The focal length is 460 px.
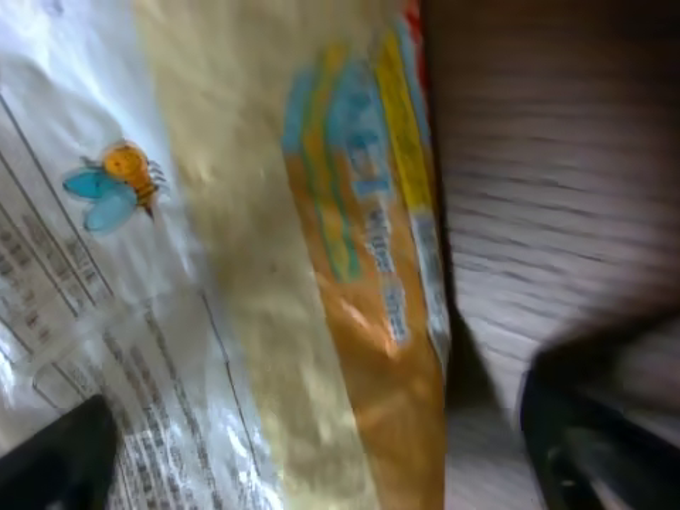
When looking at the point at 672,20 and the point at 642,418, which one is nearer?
the point at 672,20

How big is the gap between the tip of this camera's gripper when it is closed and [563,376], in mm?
54

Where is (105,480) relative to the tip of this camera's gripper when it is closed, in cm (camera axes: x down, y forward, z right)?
(0.8, -1.2, -3.6)

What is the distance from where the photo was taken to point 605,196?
7.8 cm

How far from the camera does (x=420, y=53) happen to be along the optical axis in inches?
3.14

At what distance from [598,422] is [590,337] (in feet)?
0.07

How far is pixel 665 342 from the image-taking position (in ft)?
0.27

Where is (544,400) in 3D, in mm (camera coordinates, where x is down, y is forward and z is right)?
(26, 84, 36)

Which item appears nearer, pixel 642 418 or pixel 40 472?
pixel 40 472

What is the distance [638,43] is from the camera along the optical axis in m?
0.07

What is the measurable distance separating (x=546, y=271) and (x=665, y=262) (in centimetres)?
1.8

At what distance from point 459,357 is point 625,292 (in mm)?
36

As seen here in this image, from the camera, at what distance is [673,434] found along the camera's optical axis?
9.0 centimetres

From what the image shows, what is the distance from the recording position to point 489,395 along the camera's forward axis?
10.7cm

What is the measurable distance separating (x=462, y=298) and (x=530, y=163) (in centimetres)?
3.2

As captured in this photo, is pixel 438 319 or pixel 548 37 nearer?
pixel 548 37

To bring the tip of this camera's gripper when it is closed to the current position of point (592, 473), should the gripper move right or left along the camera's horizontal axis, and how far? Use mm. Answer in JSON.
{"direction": "right", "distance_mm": 44}

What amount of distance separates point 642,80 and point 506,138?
2.0 cm

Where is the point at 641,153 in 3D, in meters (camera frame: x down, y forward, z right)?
(-0.015, 0.073, 0.045)

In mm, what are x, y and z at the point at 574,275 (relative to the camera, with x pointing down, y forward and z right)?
(4, 86, 42)

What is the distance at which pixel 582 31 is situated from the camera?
70 millimetres

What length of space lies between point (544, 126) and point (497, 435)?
72 millimetres

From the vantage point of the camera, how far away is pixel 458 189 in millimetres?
89

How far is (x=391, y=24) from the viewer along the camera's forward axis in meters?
0.08
